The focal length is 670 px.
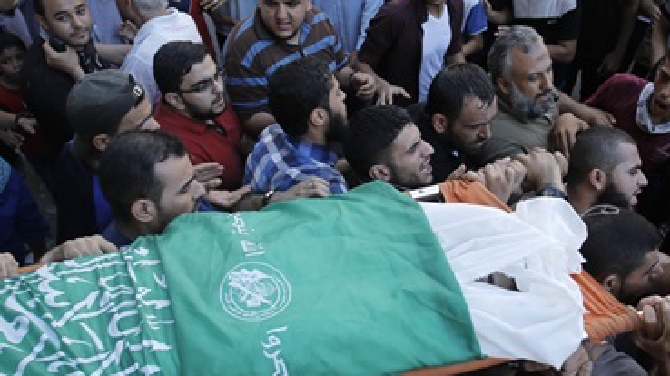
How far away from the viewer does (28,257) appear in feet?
14.0

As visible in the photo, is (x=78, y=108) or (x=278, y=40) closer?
(x=78, y=108)

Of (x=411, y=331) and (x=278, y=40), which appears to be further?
(x=278, y=40)

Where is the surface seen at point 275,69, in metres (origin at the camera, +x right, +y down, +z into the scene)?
(-0.30, -0.61, 3.54)

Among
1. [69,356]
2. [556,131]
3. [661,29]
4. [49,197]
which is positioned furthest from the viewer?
[49,197]

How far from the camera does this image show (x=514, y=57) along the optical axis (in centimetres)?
312

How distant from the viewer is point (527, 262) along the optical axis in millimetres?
1837

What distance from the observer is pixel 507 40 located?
3.20 meters

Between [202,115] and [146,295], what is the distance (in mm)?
1571

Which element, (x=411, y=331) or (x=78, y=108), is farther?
(x=78, y=108)

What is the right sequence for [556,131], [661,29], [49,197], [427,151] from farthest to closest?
[49,197] > [661,29] > [556,131] > [427,151]

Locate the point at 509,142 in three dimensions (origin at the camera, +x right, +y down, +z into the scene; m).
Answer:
(0.81, -0.21, 3.02)

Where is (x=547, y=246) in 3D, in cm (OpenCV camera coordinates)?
(60, 17, 185)

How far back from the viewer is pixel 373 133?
8.51ft

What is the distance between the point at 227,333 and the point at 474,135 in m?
1.66

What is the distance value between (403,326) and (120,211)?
115 centimetres

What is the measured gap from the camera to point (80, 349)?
166 centimetres

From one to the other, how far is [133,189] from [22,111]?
2.18m

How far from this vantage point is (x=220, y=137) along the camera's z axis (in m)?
3.28

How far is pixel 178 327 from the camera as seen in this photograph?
1.65 meters

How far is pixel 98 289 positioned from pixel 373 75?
8.01ft

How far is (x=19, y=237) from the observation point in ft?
13.3

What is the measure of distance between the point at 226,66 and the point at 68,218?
1.09m
